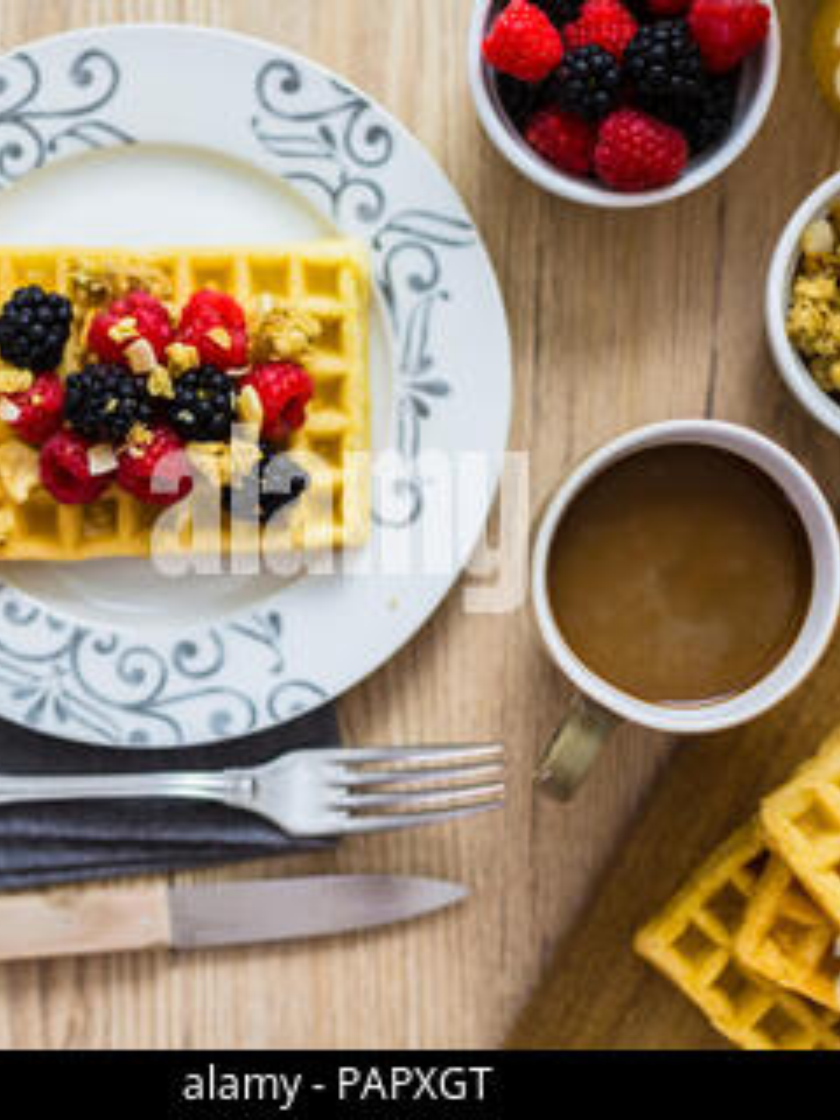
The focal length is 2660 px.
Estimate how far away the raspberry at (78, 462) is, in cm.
77.3
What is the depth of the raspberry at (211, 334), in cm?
76.9
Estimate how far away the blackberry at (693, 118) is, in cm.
76.7
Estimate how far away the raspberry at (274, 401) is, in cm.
77.3
